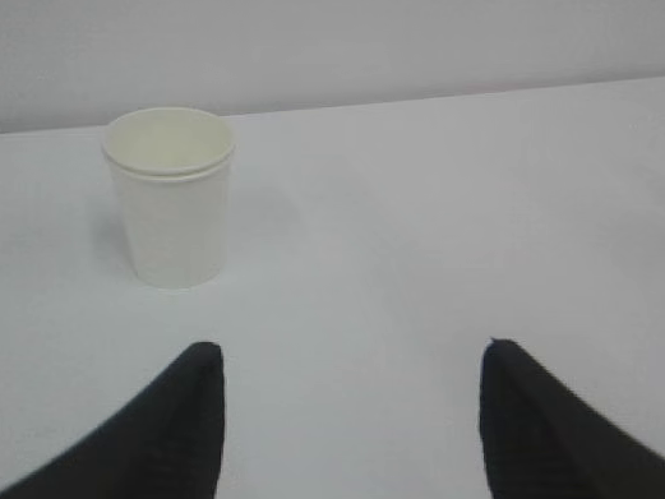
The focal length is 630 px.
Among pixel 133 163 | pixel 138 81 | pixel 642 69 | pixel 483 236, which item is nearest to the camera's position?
pixel 133 163

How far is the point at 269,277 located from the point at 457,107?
0.321m

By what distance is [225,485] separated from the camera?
0.270 meters

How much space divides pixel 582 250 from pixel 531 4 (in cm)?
32.0

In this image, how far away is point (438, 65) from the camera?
0.635 meters

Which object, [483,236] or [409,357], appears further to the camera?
[483,236]

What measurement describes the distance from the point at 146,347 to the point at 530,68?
0.533 m

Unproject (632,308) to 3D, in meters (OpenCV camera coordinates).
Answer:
(0.182, 0.035, 0.383)

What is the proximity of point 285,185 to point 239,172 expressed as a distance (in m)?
0.039

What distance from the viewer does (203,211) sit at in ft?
1.110

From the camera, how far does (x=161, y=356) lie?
12.81 inches

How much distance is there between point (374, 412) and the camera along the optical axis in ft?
1.000

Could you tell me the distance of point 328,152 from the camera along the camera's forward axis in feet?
1.695

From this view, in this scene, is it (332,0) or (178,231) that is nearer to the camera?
(178,231)

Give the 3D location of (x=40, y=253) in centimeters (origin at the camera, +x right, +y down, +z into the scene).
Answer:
(-17.6, 0.2, 38.5)

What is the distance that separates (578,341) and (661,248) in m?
0.133

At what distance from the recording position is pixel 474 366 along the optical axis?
13.11 inches

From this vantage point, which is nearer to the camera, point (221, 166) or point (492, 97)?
point (221, 166)

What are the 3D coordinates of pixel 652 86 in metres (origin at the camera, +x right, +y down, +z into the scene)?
(0.363, -0.185, 0.704)

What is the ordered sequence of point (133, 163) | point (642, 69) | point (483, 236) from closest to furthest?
1. point (133, 163)
2. point (483, 236)
3. point (642, 69)

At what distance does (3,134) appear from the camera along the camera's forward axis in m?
0.495

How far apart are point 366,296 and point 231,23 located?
0.291m

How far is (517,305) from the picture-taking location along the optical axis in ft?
1.235
